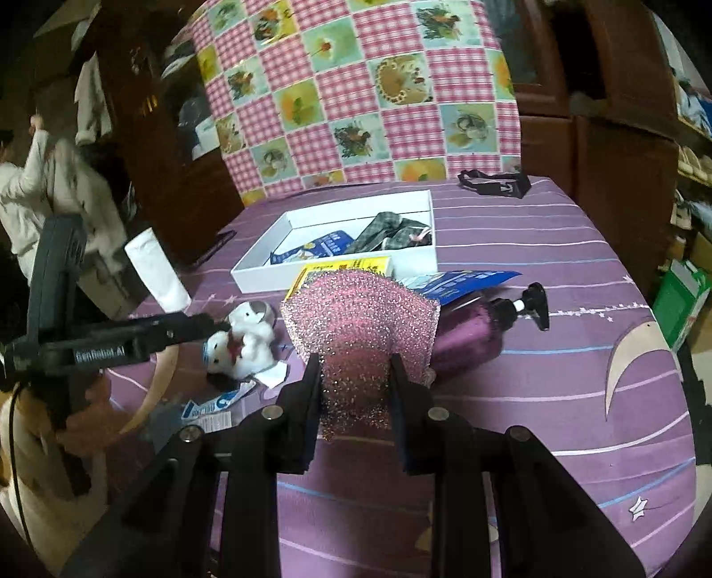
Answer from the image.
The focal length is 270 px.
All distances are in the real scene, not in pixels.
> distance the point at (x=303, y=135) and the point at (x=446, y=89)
Approx. 35.3 cm
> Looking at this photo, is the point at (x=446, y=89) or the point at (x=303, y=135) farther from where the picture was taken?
The point at (x=303, y=135)
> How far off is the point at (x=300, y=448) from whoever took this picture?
Approx. 6.6 cm
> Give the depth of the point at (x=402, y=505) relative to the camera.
Approx. 12.6 cm
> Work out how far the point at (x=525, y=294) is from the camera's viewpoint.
Approx. 18.9 cm
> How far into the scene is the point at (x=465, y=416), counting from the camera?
Approx. 16.2 cm
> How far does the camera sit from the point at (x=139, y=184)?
Approx. 89.4 cm
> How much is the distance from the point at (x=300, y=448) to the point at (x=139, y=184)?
Approx. 138.0 cm
